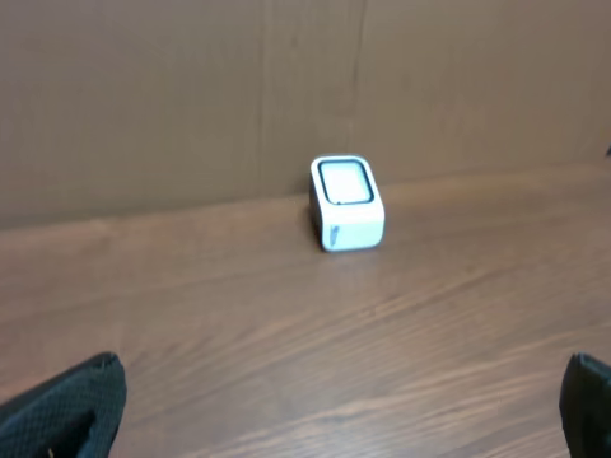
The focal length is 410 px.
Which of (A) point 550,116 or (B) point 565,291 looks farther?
(A) point 550,116

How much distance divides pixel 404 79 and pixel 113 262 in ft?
1.628

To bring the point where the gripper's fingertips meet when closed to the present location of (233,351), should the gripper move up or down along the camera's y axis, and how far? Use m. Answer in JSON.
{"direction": "down", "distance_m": 0.096}

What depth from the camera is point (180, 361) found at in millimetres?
431

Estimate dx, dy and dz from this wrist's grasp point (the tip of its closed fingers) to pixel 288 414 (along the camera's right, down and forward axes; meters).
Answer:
(-0.022, 0.141, 0.296)

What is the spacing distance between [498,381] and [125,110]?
1.828 ft

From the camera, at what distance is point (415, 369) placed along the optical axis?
434mm

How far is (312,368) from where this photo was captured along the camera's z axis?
0.431 meters

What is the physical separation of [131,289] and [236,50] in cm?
33.0

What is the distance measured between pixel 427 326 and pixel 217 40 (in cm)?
44.2

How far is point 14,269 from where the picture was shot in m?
0.524

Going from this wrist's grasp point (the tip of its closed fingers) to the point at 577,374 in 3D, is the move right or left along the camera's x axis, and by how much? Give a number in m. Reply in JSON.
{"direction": "right", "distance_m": 0.049}

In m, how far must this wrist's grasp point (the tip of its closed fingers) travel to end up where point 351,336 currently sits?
0.385

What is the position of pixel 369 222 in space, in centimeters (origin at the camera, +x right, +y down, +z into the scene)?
(8.9, -1.0, 56.4)

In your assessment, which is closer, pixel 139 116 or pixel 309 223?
pixel 139 116

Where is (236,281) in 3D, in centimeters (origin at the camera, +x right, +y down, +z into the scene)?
(-8.6, 6.6, 52.6)

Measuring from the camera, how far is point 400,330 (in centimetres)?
47.6

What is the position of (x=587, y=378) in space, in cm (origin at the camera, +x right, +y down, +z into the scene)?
(5.5, 2.9, 7.6)

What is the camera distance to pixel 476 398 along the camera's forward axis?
1.343 feet

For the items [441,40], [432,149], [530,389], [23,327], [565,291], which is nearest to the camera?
[530,389]

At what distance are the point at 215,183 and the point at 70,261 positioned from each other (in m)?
0.223

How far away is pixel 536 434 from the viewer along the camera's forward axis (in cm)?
38.1

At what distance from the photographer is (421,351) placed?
0.453 m

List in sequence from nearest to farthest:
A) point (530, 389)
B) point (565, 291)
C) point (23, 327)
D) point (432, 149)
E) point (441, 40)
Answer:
point (530, 389), point (23, 327), point (565, 291), point (441, 40), point (432, 149)

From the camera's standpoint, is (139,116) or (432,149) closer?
(139,116)

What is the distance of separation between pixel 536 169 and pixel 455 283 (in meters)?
0.444

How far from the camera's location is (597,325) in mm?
495
